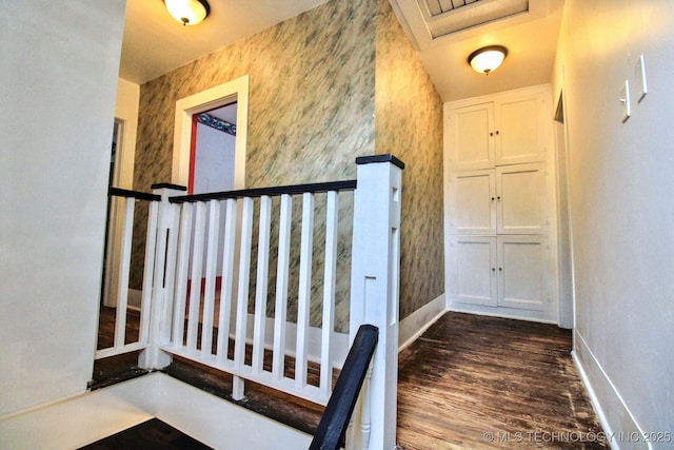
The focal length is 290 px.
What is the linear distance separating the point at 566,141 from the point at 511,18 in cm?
103

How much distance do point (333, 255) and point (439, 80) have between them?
2.82 metres

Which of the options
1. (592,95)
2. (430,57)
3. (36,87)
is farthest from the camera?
(430,57)

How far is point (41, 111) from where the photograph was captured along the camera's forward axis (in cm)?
125

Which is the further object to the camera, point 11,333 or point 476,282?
point 476,282

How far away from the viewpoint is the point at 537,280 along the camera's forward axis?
9.91 feet

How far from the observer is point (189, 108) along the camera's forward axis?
2.92 m

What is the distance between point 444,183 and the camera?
11.7ft

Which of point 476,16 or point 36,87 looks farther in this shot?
point 476,16

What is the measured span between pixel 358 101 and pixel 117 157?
2896 mm

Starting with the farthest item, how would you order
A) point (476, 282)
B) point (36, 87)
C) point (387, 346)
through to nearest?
1. point (476, 282)
2. point (36, 87)
3. point (387, 346)

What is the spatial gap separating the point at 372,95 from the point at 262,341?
164cm

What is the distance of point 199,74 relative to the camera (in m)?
2.93

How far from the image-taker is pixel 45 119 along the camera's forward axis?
1.26 metres

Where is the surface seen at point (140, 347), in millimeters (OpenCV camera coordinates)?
(-1112, 692, 1650)

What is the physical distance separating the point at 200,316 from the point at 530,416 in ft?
8.91

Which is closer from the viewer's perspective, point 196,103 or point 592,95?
point 592,95

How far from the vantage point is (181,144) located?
2.97 m

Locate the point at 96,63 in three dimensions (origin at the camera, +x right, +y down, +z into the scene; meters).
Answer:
(-1.17, -0.78, 1.42)

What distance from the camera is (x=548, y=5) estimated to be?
2096 mm

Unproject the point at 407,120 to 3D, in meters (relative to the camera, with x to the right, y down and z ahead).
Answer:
(0.60, -0.89, 2.48)

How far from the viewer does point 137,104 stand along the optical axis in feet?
11.2

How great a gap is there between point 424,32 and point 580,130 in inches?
56.5
